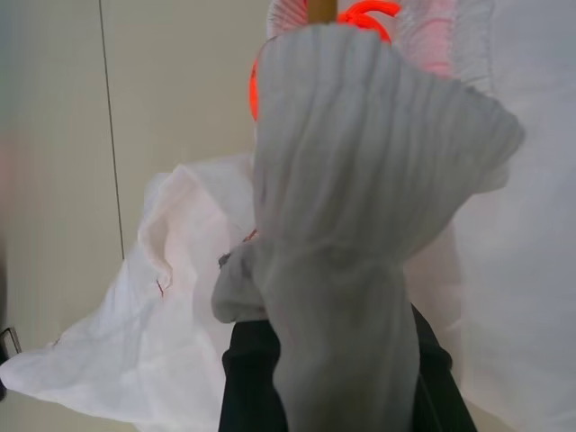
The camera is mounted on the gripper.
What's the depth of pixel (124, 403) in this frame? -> ~21.5 cm
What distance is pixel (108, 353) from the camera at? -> ~22.9 cm
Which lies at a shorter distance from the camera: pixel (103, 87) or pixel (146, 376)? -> pixel (146, 376)
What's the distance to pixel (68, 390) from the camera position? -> ~23.4 cm
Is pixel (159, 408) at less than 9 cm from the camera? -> no
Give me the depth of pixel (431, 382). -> ~6.3 cm
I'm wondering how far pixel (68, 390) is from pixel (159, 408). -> ~8.1 cm
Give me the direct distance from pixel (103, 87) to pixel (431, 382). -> ~36.4 cm
